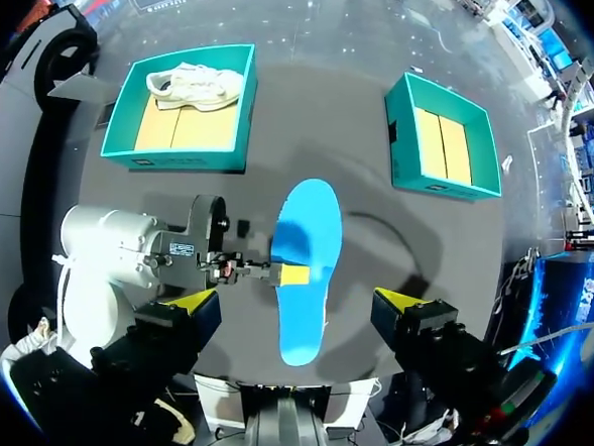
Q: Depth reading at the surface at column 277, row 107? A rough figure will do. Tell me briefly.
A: The camera is separated from the surface at column 277, row 107 by 519 mm.
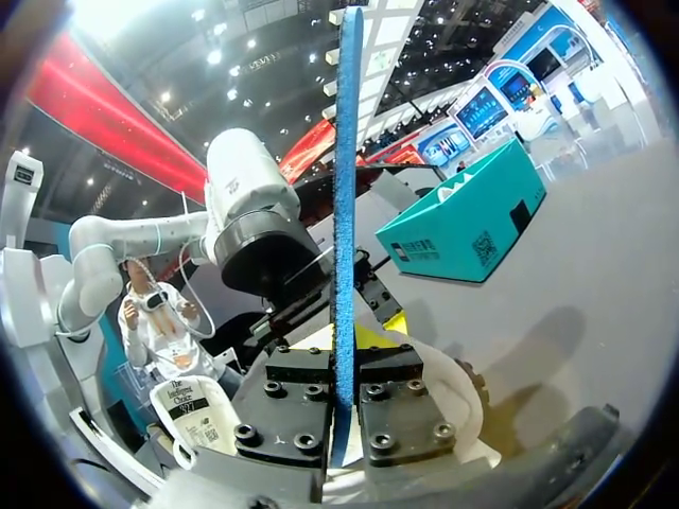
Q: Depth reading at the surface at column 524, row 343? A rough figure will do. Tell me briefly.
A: The camera is separated from the surface at column 524, row 343 by 146 mm.
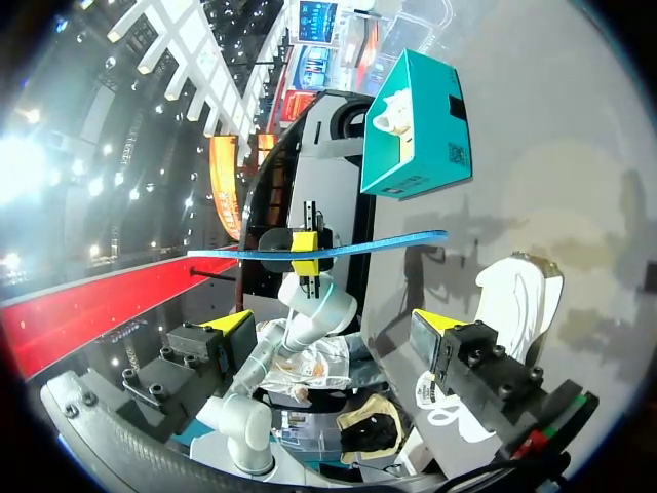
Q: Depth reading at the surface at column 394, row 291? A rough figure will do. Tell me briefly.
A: The camera is separated from the surface at column 394, row 291 by 686 mm.
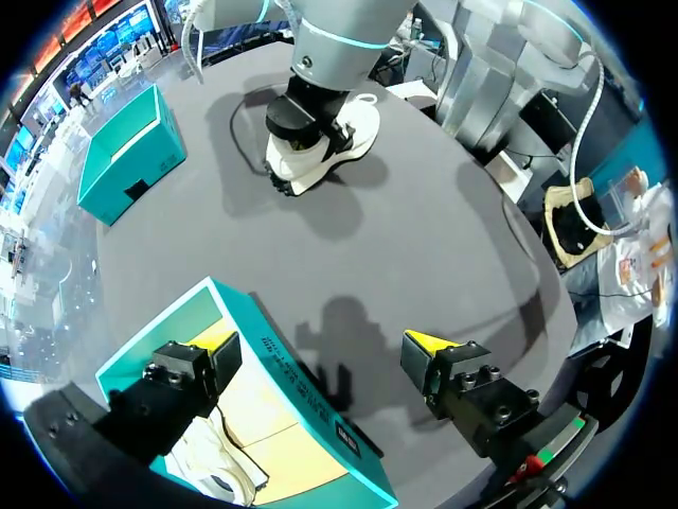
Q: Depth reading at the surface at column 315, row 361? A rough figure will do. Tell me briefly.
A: The camera is separated from the surface at column 315, row 361 by 320 mm.
